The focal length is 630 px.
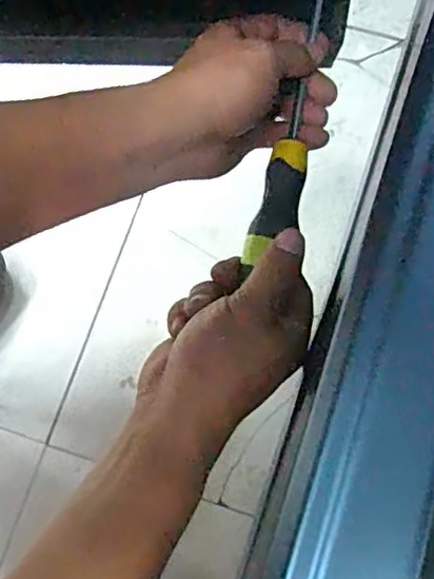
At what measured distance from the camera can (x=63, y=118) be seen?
0.318m

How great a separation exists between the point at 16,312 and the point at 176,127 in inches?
16.43

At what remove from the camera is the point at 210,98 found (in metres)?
0.338

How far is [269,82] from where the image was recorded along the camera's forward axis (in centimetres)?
35.7

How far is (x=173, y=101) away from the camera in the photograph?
33.4 cm

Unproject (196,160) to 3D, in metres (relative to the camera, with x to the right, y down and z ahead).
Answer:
(-0.013, -0.074, 0.364)

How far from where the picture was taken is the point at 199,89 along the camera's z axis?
336mm

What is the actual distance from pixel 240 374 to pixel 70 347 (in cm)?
40.2

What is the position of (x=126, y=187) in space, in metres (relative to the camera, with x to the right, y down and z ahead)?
(-0.050, -0.057, 0.348)

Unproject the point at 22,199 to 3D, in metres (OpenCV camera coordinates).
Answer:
(-0.099, -0.045, 0.315)

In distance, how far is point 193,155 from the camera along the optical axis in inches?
14.12

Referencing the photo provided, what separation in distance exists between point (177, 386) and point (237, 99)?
0.524 ft

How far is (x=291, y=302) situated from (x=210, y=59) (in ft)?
0.460

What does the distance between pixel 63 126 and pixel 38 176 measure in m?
0.029

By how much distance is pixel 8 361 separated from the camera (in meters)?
0.677

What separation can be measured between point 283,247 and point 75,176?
0.121 metres

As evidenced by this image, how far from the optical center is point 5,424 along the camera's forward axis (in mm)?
654

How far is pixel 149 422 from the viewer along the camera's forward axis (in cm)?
31.8
